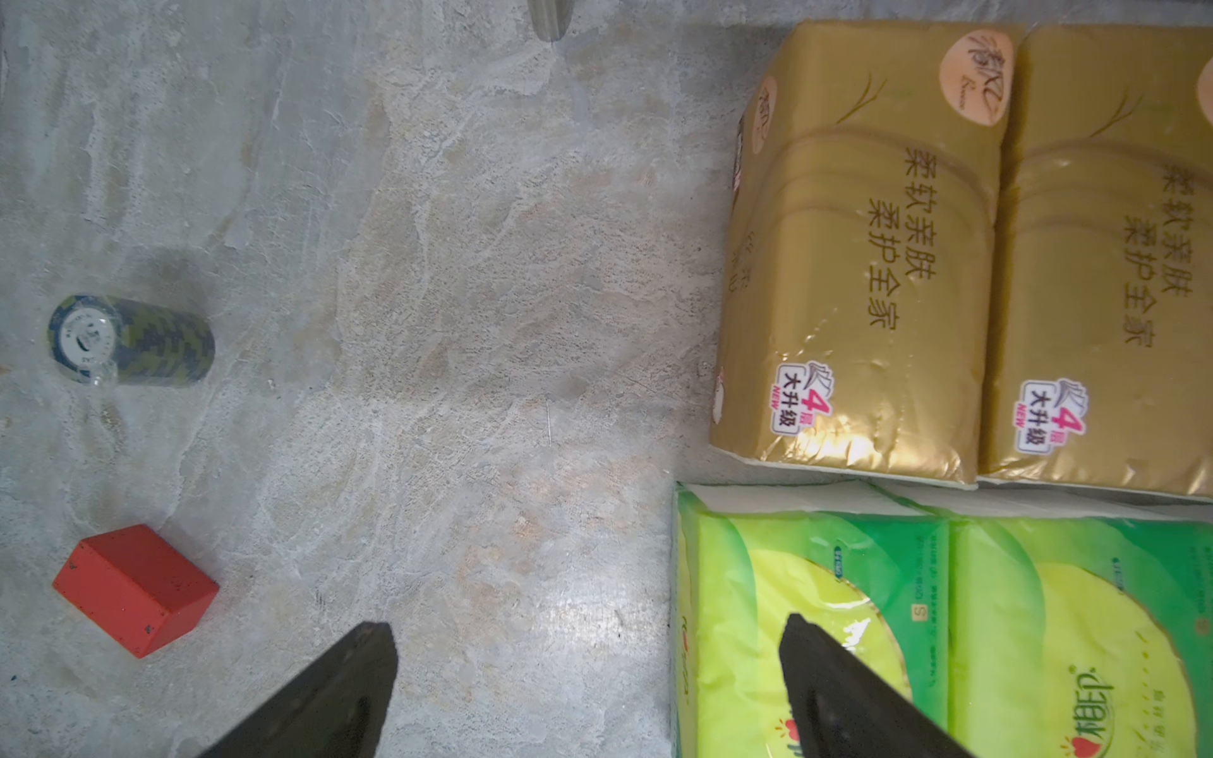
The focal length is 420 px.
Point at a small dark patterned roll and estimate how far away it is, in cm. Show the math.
Position in the image: (132, 338)
Edge pixels: (126, 384), (134, 301)
Size in pixels = √((134 - 126)² + (384 - 301)²) = 83 px
Physical size ≈ 3.7 cm
Distance from the camera = focal length · physical size / size in pixels = 420 · 3.7 / 83 = 18.7 cm
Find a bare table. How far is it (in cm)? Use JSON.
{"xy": [459, 328], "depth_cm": 22.7}
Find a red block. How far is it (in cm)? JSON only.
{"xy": [135, 587], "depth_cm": 20.7}
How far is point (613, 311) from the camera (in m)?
0.22
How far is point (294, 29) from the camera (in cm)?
23.0
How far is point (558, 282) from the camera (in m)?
0.23
